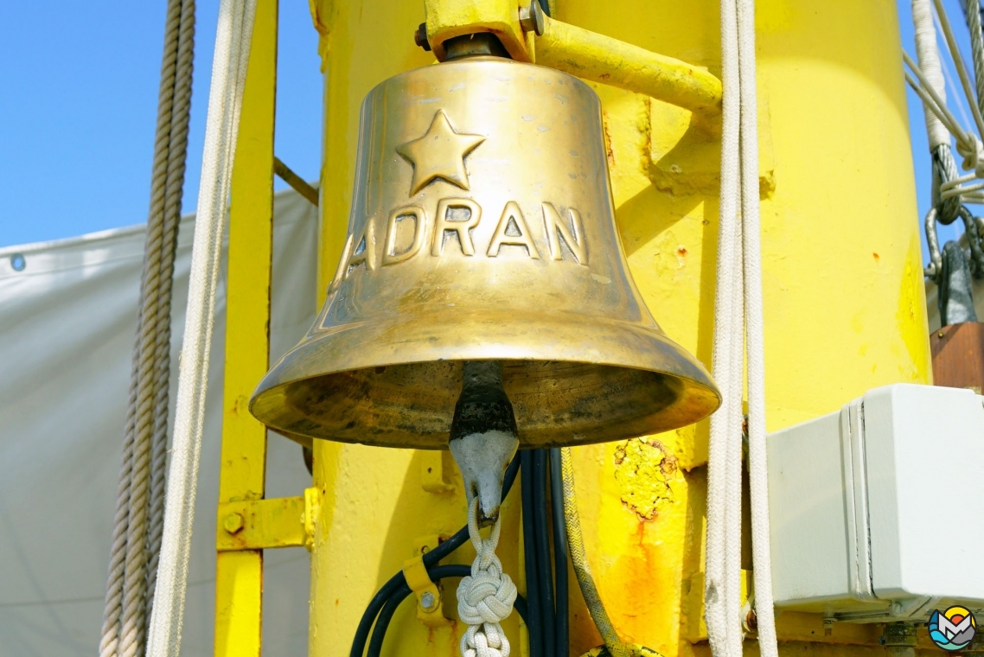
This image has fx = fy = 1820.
Prompt: In terms of distance to the camera, which is greater: the bell clapper or the yellow pipe near (627, 66)?
Response: The yellow pipe

Prompt: Using depth, how far is the brass bell near (482, 273) from the yellow pipe near (627, 66)?
Response: 29.4 centimetres

Prompt: From this photo, how wide is the brass bell?
Response: 24.4 centimetres

Prompt: Quick question, how long is the metal clamp near (425, 585)?
Response: 6.7 centimetres

Prompt: need width of the bell clapper
Response: 4.0 centimetres

Prompt: Tell which is farther away: the metal clamp near (425, 585) or the brass bell.
Response: The metal clamp

